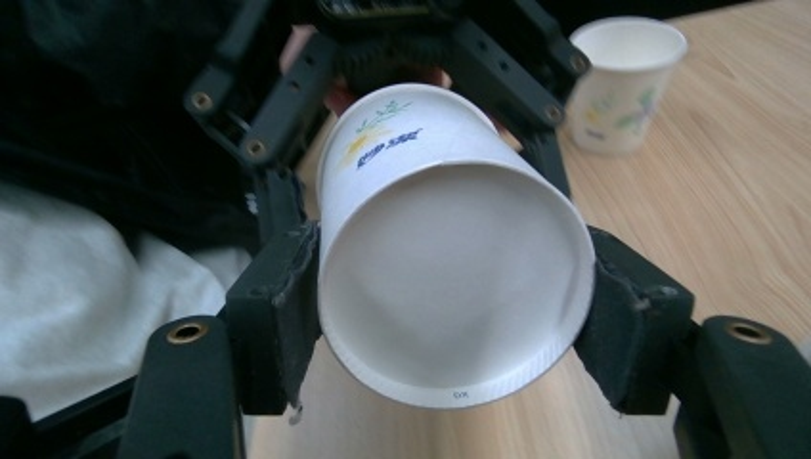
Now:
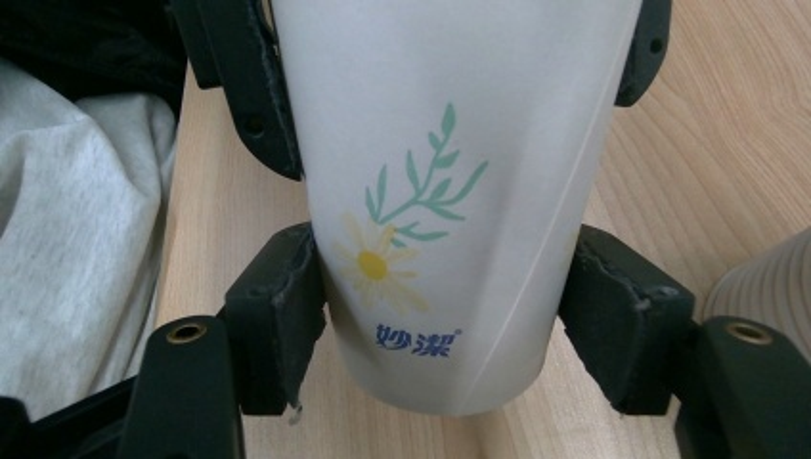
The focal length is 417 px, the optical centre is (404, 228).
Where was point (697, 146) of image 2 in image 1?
hidden
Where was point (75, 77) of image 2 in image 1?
[194, 241]
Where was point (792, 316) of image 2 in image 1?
hidden
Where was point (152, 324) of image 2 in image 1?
hidden
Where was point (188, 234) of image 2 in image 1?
hidden
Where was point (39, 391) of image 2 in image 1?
out of view
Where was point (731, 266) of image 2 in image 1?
hidden
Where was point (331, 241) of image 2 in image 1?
moved
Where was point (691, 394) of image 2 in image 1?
on the gripper
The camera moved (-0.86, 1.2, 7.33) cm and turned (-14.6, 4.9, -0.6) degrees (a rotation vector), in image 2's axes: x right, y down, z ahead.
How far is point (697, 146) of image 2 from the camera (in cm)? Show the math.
In image 1: hidden, so can't triangulate
Depth by eye ≈ 18.8 cm
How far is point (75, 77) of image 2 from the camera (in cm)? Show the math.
In image 1: (194, 241)
Lens distortion: small
Corrected for the turn = (194, 241) rotated by (14.6, -4.9, 0.6) degrees = (141, 128)
Disparity in x = 141 - 75 = 66 px
Pixels from centre = 141 - 404 = -263 px
Depth = (focal length * move right - pixels from centre * move ahead) / disparity = (417 * (-0.86) - (-263) * 7.33) / 66 = (-358.62 - (-1927.79)) / 66 = 1569.17 / 66 = 23.8 cm
